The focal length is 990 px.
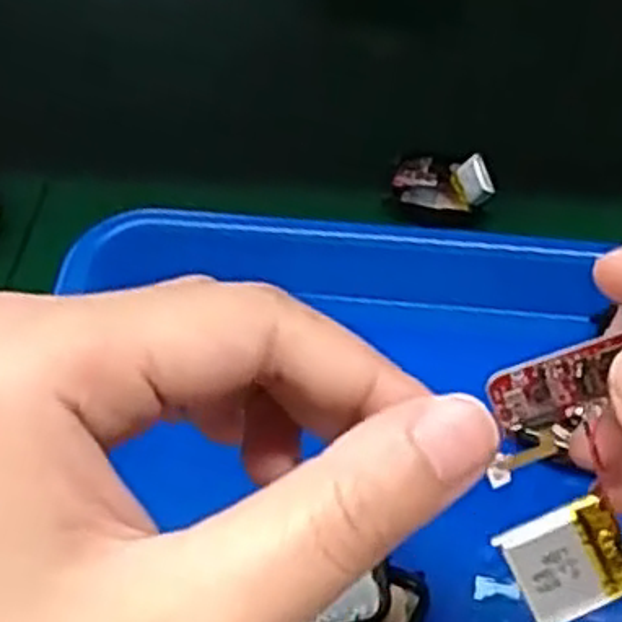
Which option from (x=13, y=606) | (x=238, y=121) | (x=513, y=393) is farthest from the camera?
(x=238, y=121)

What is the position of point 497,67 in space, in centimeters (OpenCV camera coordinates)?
(23.6, -30.7, 124.8)

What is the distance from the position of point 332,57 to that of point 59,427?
116.4 cm

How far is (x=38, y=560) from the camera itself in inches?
5.34

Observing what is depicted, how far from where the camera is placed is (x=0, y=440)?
0.442 ft

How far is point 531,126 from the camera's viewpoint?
4.263 feet

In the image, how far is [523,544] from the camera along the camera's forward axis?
168 mm

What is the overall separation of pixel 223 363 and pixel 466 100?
116.2cm

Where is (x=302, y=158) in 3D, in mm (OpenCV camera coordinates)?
(-10, -198, 1309)

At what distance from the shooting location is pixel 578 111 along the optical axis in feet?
4.272

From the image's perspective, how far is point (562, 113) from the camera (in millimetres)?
1294

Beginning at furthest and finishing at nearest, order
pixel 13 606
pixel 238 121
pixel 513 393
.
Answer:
pixel 238 121 > pixel 513 393 > pixel 13 606

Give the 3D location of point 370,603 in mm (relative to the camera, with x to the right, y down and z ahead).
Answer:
(18, 91, 304)

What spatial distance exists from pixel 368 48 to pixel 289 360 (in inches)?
45.00

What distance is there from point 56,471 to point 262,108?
3.847 feet

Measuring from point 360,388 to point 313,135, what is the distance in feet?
3.826

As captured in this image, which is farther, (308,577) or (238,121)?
(238,121)

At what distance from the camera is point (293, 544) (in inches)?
5.28

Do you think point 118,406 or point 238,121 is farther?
point 238,121

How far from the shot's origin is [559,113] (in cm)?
129.4

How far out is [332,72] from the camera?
1266 millimetres
